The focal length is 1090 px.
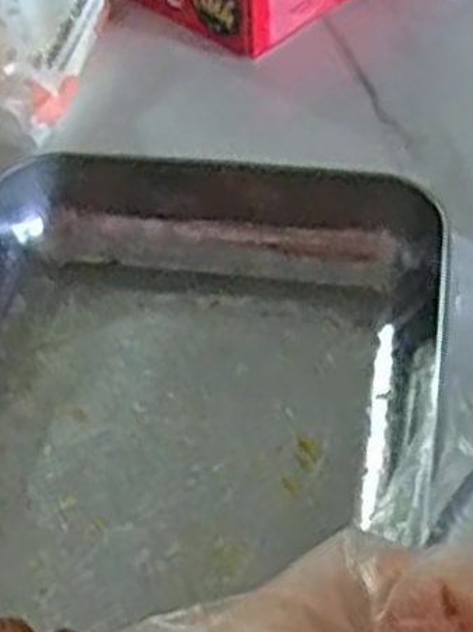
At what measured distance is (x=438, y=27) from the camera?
593 millimetres

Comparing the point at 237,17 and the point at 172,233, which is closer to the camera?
the point at 172,233

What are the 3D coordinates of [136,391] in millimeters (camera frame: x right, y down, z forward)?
(-40, 30, 443)

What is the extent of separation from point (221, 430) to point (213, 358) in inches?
1.37

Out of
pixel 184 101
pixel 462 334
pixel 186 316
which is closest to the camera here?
pixel 462 334

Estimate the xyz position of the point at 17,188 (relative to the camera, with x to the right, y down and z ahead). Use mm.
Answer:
(-96, -56, 474)

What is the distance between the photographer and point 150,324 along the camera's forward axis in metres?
0.466

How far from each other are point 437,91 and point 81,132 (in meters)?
0.190

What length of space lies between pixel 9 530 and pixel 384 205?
19.7 centimetres

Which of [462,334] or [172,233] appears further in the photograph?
[172,233]

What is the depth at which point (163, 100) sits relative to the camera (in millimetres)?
582

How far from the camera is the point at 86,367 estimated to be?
1.476ft

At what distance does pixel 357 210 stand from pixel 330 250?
20 millimetres

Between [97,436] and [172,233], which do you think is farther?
[172,233]

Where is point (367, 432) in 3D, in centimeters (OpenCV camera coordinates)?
(4.9, 4.3, 41.9)

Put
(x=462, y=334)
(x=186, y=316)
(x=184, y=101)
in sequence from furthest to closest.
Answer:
(x=184, y=101), (x=186, y=316), (x=462, y=334)

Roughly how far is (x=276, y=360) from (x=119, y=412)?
0.067 metres

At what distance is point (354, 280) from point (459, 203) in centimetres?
9.7

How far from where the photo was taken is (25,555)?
0.399 metres

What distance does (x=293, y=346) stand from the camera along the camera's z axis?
45.2cm

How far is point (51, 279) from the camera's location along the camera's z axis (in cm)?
47.9

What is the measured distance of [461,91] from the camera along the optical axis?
585mm

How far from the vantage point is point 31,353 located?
0.452 meters
